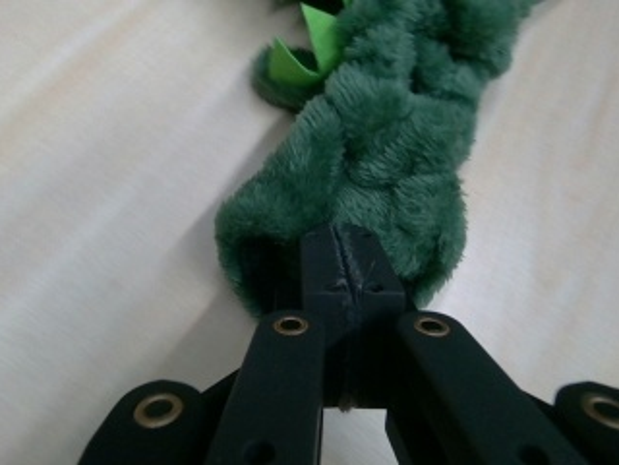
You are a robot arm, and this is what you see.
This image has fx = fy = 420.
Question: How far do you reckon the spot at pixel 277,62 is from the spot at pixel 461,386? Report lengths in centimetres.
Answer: 10.2

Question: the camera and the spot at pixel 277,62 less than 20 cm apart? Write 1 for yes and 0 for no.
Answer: 1

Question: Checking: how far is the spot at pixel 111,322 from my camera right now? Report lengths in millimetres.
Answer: 99

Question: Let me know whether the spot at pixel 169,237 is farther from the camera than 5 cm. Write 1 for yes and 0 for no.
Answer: 1

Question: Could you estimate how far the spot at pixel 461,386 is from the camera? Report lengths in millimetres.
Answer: 58

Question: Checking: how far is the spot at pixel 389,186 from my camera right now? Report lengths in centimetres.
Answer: 9.6

